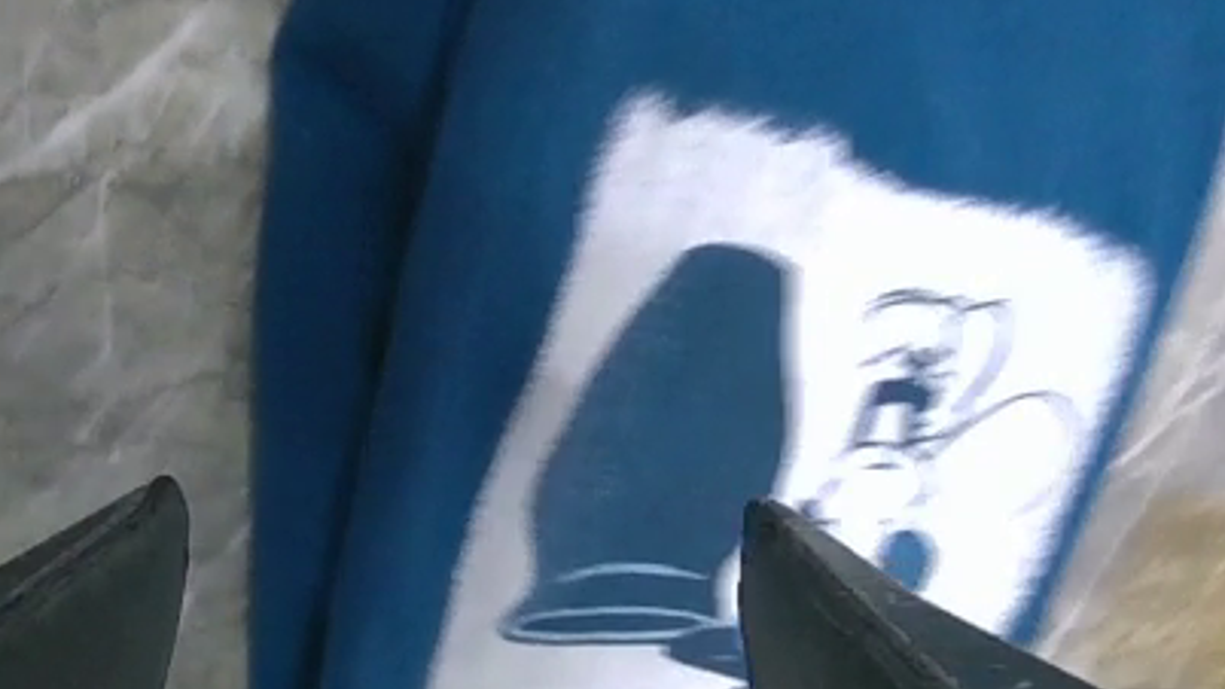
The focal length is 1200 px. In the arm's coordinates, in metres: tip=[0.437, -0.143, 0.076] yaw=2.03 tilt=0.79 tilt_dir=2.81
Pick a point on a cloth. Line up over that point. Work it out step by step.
Cloth: pixel (751, 129)
Where the gripper would land: (272, 391)
Gap right in the picture ≈ 0.072 m
Gap up in the picture ≈ 0.040 m
Picture right, in the arm's axes = (cos(yaw), sin(yaw)) = (cos(2.03), sin(2.03)) = (-0.443, 0.896)
Picture up, in the arm's axes = (-sin(yaw), cos(yaw)) = (-0.896, -0.443)
Move = gap right · picture right + gap up · picture up = 0.072 · (-0.443, 0.896) + 0.040 · (-0.896, -0.443) = (-0.068, 0.047) m
New position = tip + move = (0.437, -0.143) + (-0.068, 0.047) = (0.369, -0.096) m
Distance to move = √((-0.068)² + 0.047²) = 0.083 m
Lined up before moving (within 0.02 m)? 0.083 ≥ 0.02, so no
